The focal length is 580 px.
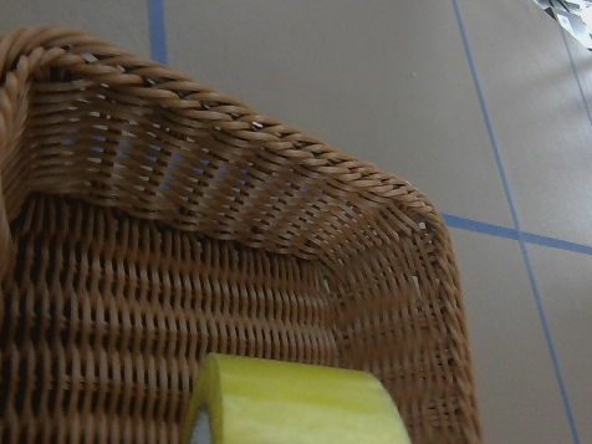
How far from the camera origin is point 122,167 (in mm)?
228

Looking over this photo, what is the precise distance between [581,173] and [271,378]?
0.728 m

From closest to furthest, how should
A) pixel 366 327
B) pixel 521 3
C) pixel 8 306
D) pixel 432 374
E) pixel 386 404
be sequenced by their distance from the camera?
pixel 386 404 < pixel 8 306 < pixel 432 374 < pixel 366 327 < pixel 521 3

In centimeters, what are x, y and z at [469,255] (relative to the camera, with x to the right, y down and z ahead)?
(14.2, 2.7, 48.4)

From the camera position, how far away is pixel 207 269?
270 millimetres

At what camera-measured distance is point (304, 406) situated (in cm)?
16.7

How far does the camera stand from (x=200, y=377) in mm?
197

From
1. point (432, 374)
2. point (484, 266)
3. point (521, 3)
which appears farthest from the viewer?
point (521, 3)

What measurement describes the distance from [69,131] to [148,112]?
0.029 m

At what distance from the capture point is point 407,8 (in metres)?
0.544

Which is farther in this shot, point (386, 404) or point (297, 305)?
point (297, 305)

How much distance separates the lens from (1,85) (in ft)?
0.536

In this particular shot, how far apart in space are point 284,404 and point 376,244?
0.540 ft

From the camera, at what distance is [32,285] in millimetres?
212

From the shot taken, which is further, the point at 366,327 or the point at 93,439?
the point at 366,327

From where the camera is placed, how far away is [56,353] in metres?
0.210

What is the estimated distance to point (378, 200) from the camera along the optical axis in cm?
29.3

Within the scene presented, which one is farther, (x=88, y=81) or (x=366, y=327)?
(x=366, y=327)

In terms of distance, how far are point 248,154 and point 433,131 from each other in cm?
30.4

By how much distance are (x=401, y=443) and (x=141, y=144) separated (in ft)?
0.459

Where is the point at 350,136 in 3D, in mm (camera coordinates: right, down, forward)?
(38, -61, 411)

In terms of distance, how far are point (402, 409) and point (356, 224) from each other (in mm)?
96

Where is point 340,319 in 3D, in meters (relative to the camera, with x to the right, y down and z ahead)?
(0.024, 0.053, 0.322)
